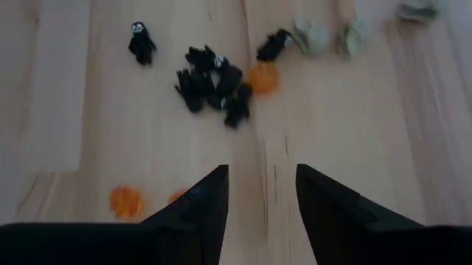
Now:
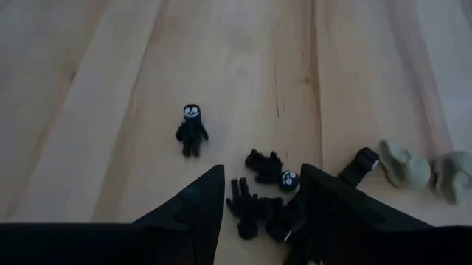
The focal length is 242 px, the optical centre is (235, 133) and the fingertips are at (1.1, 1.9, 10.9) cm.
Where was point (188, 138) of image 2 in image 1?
[139, 50]
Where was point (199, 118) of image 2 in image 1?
[145, 32]
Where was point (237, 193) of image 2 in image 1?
[183, 83]
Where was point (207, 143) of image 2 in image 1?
[156, 51]
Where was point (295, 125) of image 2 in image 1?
[225, 23]
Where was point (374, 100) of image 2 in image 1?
out of view
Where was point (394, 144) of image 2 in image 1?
[300, 20]
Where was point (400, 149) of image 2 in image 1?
[303, 22]
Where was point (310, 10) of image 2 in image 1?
out of view
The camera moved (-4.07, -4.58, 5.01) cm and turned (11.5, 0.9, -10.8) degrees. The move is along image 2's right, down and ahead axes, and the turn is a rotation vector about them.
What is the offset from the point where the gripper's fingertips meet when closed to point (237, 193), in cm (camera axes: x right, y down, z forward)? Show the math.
In image 1: (183, 83)
Lens distortion: small
With the camera's turn undone = (183, 83) rotated by (-11.5, -0.9, 10.8) degrees = (186, 123)
Shift in y = 123 - 193 = -70 px
Pixels from centre = 123 - 133 = -10 px
Depth = (focal length * move down - pixels from centre * move ahead) / shift = (242 * (-4.58) - (-10) * 5.01) / (-70) = (-1108.36 - (-50.1)) / (-70) = -1058.26 / (-70) = 15.1 cm
Right of the camera = (x - centre x) * depth / focal length = (237 - 235) * 15.1 / 242 = 0.1 cm
Down from the camera = (y - centre y) * depth / focal length = (193 - 133) * 15.1 / 242 = 3.7 cm
From the fingertips = (right, down, depth) - fingertips = (0.1, 3.7, 15.1) - (1.1, 1.9, 10.9) = (-1.0, 1.8, 4.2) cm
Is that point where the fingertips would close? no
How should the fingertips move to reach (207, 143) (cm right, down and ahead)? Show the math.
In image 1: (156, 51)
Lens distortion: small
With the camera's turn undone = (156, 51) rotated by (-11.5, -0.9, 10.8) degrees = (168, 89)
Shift in y = 89 - 143 = -54 px
Pixels from centre = 89 - 133 = -44 px
Depth = (focal length * move down - pixels from centre * move ahead) / shift = (242 * (-4.58) - (-44) * 5.01) / (-54) = (-1108.36 - (-220.44)) / (-54) = -887.92 / (-54) = 16.4 cm
Right of the camera = (x - centre x) * depth / focal length = (207 - 235) * 16.4 / 242 = -1.9 cm
Down from the camera = (y - centre y) * depth / focal length = (143 - 133) * 16.4 / 242 = 0.7 cm
From the fingertips = (right, down, depth) - fingertips = (-1.9, 0.7, 16.4) - (1.1, 1.9, 10.9) = (-3.0, -1.2, 5.5) cm
Is that point where the fingertips would close? no
